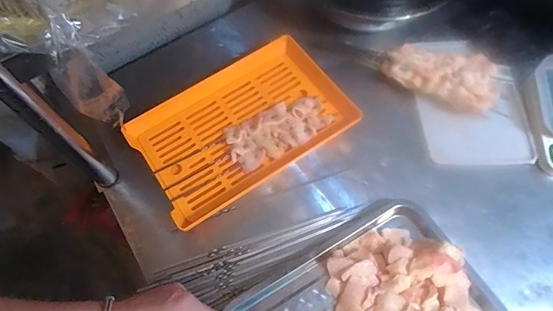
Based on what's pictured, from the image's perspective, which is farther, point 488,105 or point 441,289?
point 488,105

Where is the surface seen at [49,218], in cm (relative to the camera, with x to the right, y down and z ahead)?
(-90.4, 25.0, 140.5)

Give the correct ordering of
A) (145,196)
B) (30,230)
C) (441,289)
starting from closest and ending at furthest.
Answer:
1. (441,289)
2. (145,196)
3. (30,230)

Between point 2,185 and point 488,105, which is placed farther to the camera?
point 2,185

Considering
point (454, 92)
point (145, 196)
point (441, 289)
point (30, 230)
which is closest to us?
point (441, 289)

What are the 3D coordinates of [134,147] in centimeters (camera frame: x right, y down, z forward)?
(-23.7, -1.3, 59.9)

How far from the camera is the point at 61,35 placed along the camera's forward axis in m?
0.308

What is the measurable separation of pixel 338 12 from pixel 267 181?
1.133 ft

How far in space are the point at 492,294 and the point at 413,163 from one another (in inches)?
8.53

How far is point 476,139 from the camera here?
63.5 centimetres

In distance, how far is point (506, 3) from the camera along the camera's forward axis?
0.742 metres

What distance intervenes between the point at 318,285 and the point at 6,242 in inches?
55.48

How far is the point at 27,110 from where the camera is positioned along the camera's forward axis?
0.383 meters

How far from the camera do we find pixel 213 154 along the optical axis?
0.609 meters

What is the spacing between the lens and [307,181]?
2.006 ft

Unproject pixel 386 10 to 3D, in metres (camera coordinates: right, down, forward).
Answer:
(0.192, -0.256, 0.682)

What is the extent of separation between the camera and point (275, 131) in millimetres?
623

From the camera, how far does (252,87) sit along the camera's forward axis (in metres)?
0.665

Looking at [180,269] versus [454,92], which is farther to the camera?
[454,92]

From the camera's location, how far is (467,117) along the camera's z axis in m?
0.644

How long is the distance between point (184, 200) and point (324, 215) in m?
0.221

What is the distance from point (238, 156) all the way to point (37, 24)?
1.146 ft

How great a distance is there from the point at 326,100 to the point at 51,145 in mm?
667
